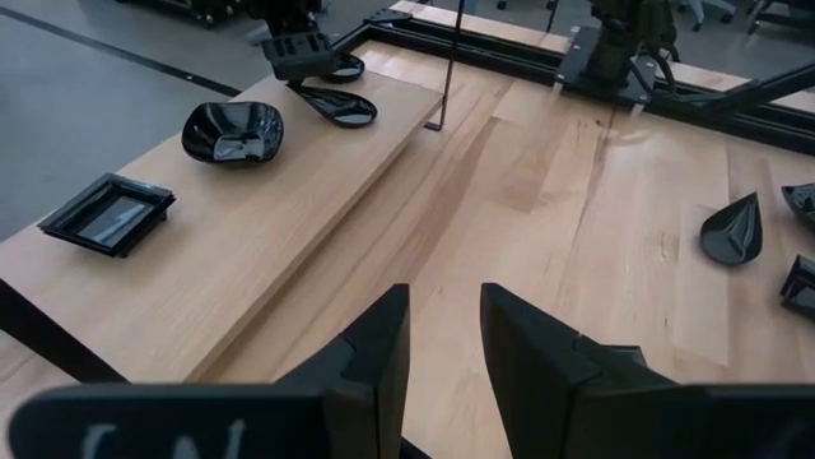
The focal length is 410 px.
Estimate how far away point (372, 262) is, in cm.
36.0
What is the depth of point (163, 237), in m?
0.31
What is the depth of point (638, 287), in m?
0.36
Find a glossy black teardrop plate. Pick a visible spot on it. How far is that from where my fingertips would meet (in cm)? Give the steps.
Where the fingertips would meet: at (449, 305), depth ≈ 11.0 cm
Glossy black teardrop plate: at (731, 228), depth ≈ 38.6 cm
Forward = object depth − fingertip depth = 38.6 − 11.0 = 27.6 cm
Right of the fingertips ≈ 29.4 cm
Down from the fingertips ≈ -2.3 cm
Straight-line distance = √(forward² + right² + down²) = √(27.6² + 29.4² + (-2.3)²) = 40.4 cm
